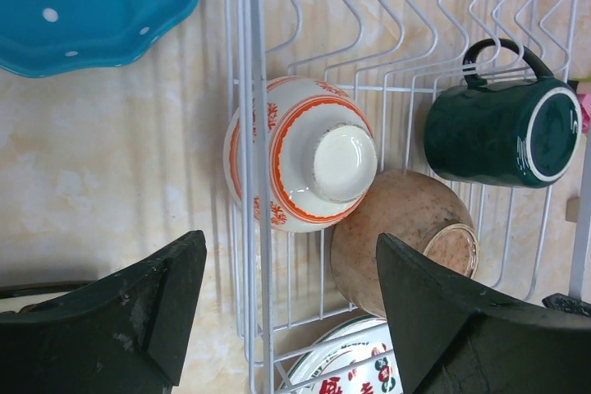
If I flick the brown bowl located at (411, 208) sideways toward whichever left-or-right border of the image is farthest, does it go left or right? Answer: Left.
If every pixel's x were replaced by width minus x, which side would the blue white-dotted plate located at (39, 37) land on, right or left? Answer: Right.
Suppose the planner flips the frame vertically. Which side, right or left, holds the blue white-dotted plate located at (39, 37)? Answer: Left.
